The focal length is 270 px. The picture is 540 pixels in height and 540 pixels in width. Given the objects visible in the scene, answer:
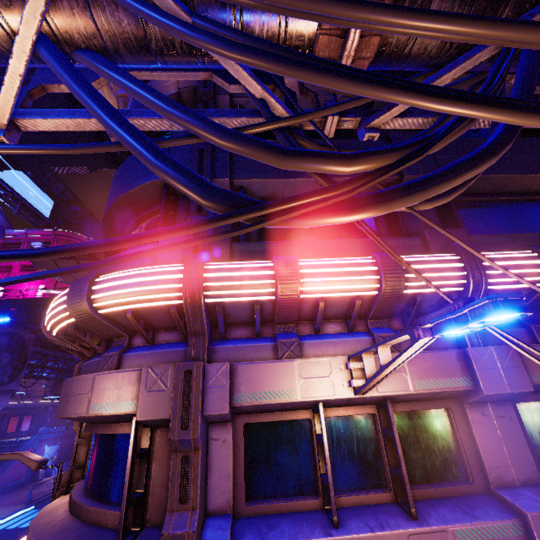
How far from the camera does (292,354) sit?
4.84m

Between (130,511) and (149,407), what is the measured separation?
5.43ft

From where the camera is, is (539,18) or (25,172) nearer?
(539,18)

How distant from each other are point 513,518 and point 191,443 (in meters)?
4.69

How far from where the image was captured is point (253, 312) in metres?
5.02

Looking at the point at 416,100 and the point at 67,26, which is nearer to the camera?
the point at 416,100

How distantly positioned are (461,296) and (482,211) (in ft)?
11.7

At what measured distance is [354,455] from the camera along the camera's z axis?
4.68 m

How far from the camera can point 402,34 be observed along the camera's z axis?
2541mm

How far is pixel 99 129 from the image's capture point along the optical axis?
3840mm

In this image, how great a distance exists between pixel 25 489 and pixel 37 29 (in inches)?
1662

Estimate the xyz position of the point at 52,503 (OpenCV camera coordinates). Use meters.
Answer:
(-4.59, 4.92, 5.70)

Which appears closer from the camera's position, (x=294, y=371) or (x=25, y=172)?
(x=294, y=371)

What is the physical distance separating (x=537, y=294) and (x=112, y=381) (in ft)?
25.6

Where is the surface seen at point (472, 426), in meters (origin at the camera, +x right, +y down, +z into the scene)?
(3.52, 2.71, 4.68)

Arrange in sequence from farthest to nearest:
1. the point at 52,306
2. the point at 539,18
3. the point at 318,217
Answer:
1. the point at 52,306
2. the point at 539,18
3. the point at 318,217

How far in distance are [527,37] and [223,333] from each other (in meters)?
5.13

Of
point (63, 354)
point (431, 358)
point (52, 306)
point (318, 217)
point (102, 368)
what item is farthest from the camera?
point (63, 354)

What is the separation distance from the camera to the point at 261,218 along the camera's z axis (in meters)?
2.01

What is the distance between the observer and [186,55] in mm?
3268

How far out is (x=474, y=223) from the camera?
6.92m

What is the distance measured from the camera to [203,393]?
420cm

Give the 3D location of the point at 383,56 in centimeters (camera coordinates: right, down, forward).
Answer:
(143, -269, 341)
